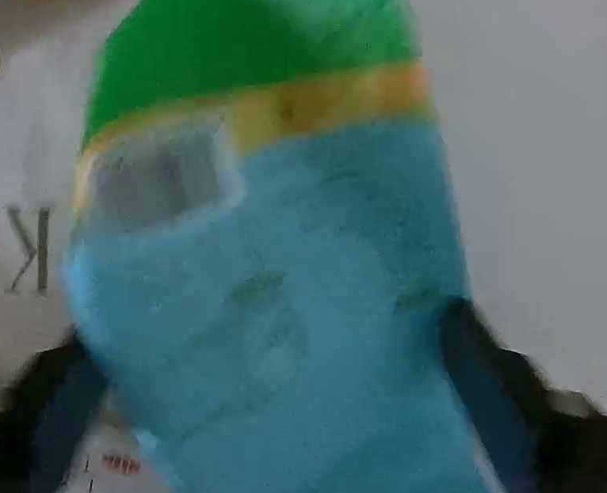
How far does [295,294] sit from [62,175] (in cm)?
9.3

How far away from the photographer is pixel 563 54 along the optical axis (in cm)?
15.2

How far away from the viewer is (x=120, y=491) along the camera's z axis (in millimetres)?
147

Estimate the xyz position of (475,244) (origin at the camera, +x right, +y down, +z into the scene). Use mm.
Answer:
(55, 0, 151)

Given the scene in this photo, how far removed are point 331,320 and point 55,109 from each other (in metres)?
0.12

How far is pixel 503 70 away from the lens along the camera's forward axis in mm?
151

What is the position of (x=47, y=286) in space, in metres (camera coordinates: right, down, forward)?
(-0.086, 0.016, 0.149)

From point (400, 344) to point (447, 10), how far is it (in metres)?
0.11

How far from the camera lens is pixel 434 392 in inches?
4.88

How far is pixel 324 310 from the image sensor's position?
11.6 cm

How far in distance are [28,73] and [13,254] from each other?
0.214ft

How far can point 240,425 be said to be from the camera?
116 mm

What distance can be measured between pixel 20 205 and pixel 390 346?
128 mm

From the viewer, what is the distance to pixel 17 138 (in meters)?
0.15

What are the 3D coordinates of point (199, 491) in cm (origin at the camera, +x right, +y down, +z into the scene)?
(-2.7, 6.7, 11.7)

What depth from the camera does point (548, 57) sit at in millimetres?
152

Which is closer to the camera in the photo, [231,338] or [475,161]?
[231,338]

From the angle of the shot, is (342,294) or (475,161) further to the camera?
(475,161)

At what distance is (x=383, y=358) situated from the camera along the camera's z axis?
120 mm

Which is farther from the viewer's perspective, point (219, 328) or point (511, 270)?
point (511, 270)

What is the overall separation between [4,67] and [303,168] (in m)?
0.12
